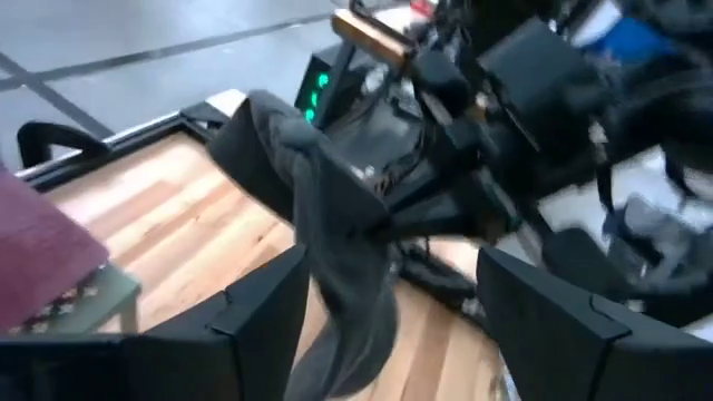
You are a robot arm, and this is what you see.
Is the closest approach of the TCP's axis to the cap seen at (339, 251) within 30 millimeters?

No.

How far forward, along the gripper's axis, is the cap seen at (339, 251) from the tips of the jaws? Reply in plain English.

88 millimeters in the pointing direction.

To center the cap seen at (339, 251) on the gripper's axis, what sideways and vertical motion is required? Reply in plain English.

It's 22 millimeters left and 41 millimeters down.

